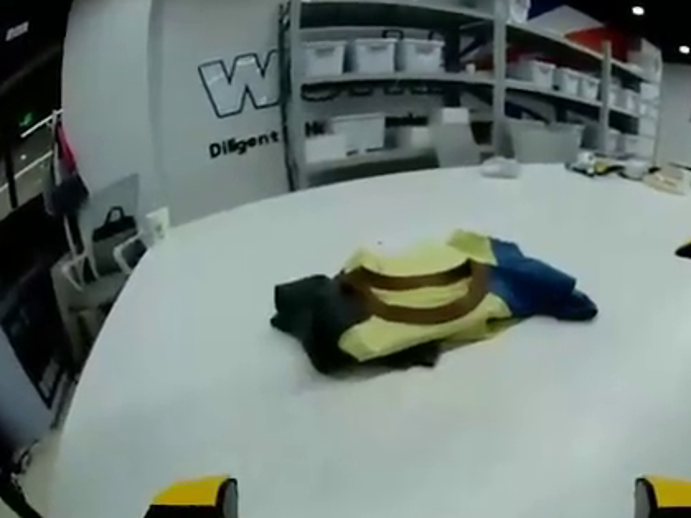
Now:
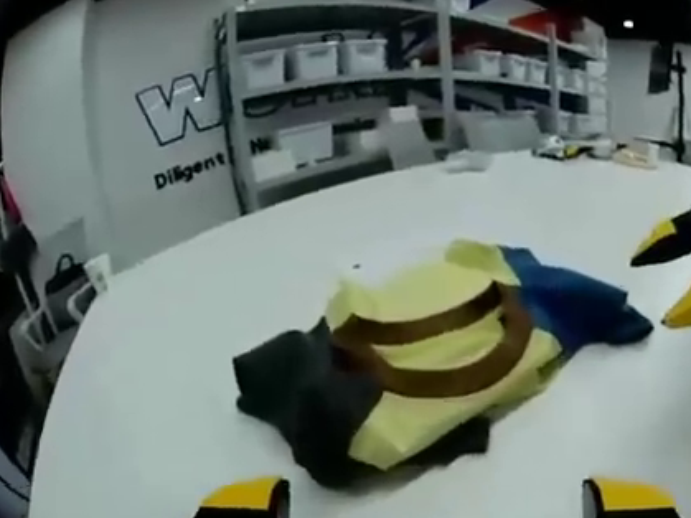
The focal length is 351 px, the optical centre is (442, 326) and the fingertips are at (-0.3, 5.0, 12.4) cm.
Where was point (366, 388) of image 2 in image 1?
[360, 312]
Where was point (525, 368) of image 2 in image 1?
[474, 317]
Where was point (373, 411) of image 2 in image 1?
[361, 324]
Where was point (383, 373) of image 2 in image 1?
[374, 304]
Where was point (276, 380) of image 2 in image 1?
[302, 302]
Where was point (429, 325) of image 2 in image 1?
[414, 281]
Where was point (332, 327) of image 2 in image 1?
[345, 272]
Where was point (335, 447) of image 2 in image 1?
[331, 340]
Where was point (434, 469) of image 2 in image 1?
[396, 371]
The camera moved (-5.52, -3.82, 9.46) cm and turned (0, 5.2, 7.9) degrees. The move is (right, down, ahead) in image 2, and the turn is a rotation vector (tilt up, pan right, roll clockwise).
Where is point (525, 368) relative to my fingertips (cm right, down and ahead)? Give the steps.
Same point in image 1: (474, 317)
Lens distortion: small
With the camera's turn undone = (474, 317) rotated by (0, -5.2, -7.9) degrees = (441, 315)
Disparity in x = 441 − 525 = -84 px
Pixels from centre = 441 − 442 = -1 px
Depth = (focal length × move right − pixels from centre × move ahead) ÷ disparity = (351 × (-5.52) − (-1) × 9.46) ÷ (-84) = (-1937.52 − (-9.46)) ÷ (-84) = -1928.06 ÷ (-84) = 23.0 cm
Right of the camera ≈ 5.6 cm
Down from the camera ≈ 2.8 cm
Offset = (right, down, depth) − fingertips = (5.6, 2.8, 23.0) − (-0.3, 5.0, 12.4) = (5.9, -2.2, 10.6) cm
Would the fingertips close on that exact spot? no
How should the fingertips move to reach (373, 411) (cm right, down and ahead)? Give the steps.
Same point in image 1: (361, 324)
Lens distortion: small
With the camera's turn undone = (361, 324) rotated by (0, -5.2, -7.9) degrees = (327, 338)
Disparity in y = 338 − 411 = -73 px
Pixels from centre = 338 − 326 = 12 px
Depth = (focal length × move down − pixels from centre × move ahead) ÷ disparity = (351 × (-3.82) − 12 × 9.46) ÷ (-73) = (-1340.82 − 113.52) ÷ (-73) = -1454.34 ÷ (-73) = 19.9 cm
Right of the camera ≈ -4.0 cm
Down from the camera ≈ 5.0 cm
Offset = (right, down, depth) − fingertips = (-4.0, 5.0, 19.9) − (-0.3, 5.0, 12.4) = (-3.7, 0.0, 7.5) cm
Would the fingertips close on that exact spot? no
